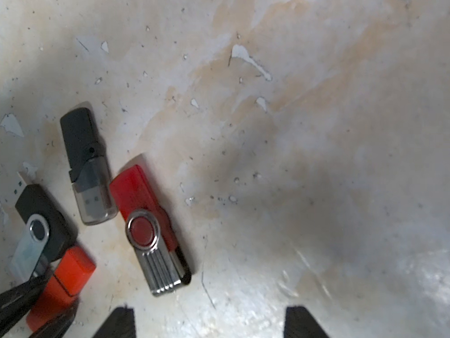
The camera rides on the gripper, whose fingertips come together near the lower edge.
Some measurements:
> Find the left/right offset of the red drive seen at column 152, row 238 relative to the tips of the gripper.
left by 0.024 m
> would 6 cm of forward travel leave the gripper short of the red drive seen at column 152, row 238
no
